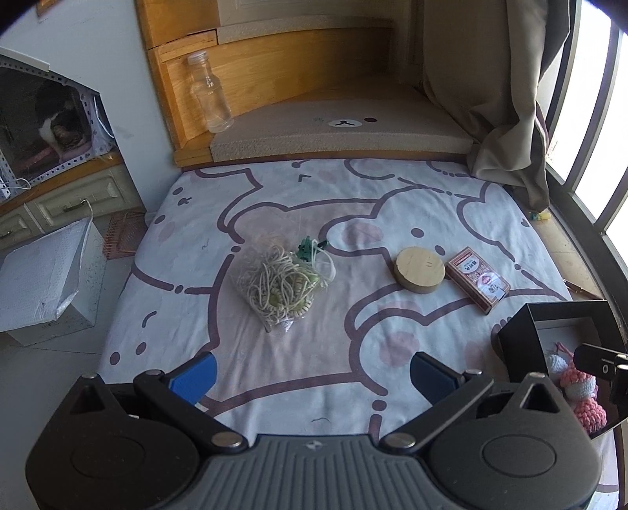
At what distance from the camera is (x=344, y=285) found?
14.00 inches

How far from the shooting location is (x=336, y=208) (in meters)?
0.446

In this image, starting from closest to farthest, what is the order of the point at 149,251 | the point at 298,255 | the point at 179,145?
the point at 298,255 < the point at 149,251 < the point at 179,145

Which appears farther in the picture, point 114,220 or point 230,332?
point 114,220

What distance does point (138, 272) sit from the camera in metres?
0.392

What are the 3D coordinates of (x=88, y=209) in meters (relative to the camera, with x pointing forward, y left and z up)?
(0.532, 0.538, 0.185)

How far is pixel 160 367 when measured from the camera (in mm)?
300

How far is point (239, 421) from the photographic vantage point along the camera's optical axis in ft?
0.868

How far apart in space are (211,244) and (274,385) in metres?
0.231

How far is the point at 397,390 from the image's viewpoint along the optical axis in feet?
0.910

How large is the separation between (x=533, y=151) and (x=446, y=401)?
2.031ft

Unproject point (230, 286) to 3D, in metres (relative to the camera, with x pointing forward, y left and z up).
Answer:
(0.363, 0.104, 0.000)

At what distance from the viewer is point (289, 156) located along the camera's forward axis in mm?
530

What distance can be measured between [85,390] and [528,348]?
13.89 inches

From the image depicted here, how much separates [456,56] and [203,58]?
0.556 metres

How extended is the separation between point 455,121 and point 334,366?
64.3 centimetres

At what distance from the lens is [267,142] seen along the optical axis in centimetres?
49.8

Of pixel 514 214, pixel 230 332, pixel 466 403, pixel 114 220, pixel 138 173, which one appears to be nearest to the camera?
pixel 466 403

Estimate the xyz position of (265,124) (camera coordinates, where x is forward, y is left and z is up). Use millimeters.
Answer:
(531, 99, 334)

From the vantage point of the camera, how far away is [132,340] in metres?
0.321

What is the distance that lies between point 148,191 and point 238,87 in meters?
0.311

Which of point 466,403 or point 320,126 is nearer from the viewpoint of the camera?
point 466,403

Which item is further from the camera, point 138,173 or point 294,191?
point 138,173
